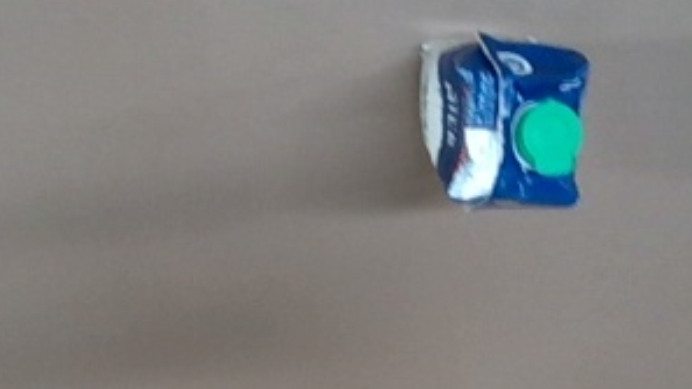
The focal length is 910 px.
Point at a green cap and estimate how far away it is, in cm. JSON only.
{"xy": [551, 129], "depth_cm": 42.9}
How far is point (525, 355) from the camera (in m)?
0.664
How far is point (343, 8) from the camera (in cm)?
61.4
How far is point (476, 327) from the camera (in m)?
0.663
